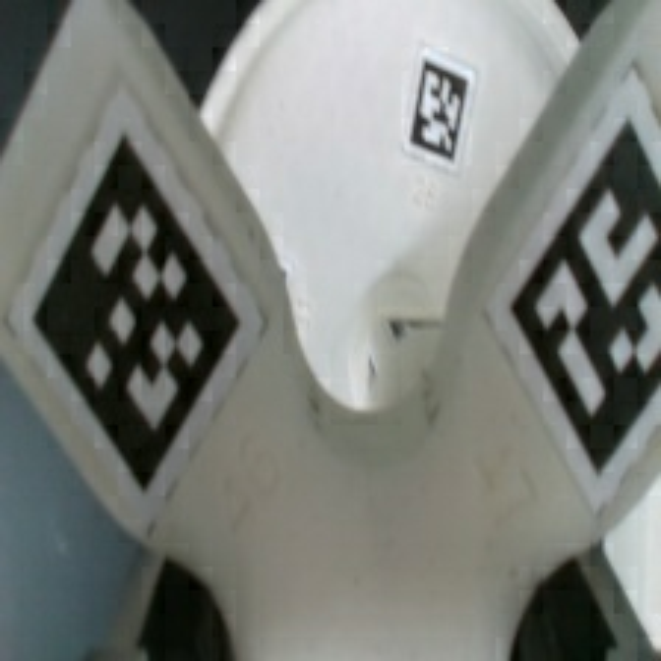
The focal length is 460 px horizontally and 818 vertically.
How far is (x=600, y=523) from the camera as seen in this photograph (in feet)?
0.220

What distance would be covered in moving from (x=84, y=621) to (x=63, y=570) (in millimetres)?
17

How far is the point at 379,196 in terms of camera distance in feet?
0.663

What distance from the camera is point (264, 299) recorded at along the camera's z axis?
61 mm

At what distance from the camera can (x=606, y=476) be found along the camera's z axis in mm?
65

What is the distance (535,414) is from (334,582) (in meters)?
0.032

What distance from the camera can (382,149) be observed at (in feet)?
0.655

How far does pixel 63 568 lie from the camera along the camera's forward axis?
0.214 m

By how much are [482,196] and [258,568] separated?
164 millimetres

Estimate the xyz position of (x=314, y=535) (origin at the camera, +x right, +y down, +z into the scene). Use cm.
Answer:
(-0.3, 1.8, 6.9)

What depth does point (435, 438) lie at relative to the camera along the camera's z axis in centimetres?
6.6

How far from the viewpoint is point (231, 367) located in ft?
0.205

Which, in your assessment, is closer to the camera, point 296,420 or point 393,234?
point 296,420

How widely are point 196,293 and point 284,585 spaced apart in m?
0.029

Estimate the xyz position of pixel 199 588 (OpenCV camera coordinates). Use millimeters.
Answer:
(-20, 22, 69)

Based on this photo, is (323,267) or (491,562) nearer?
(491,562)

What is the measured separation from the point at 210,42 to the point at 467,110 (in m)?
0.109

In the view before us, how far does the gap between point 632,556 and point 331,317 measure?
15.2 centimetres

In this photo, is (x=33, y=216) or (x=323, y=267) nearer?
(x=33, y=216)

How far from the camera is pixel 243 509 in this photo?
6.8 centimetres

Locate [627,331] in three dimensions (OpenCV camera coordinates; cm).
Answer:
(3.8, 0.0, 6.1)
